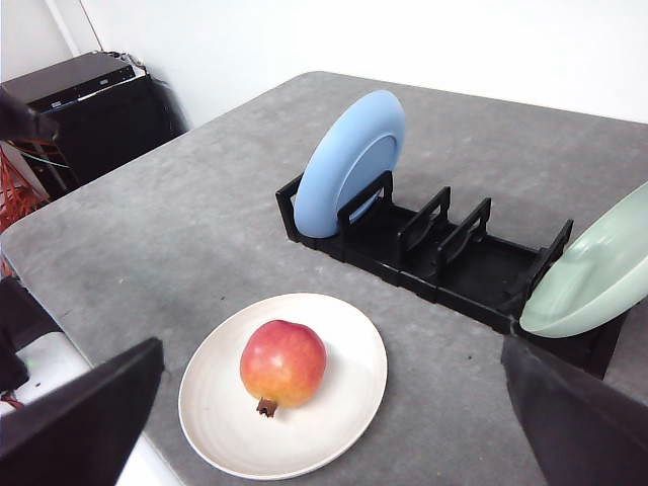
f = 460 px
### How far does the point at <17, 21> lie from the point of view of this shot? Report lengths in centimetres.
Approximately 181.5 centimetres.

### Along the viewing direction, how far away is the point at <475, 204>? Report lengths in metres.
Roughly 0.623 metres.

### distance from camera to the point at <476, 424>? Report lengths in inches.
3.2 inches from the camera.

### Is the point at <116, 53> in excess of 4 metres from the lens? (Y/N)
N

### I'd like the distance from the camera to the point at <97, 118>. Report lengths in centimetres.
Close to 159.8 centimetres.

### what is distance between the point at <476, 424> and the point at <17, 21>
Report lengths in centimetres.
About 234.0 centimetres apart.

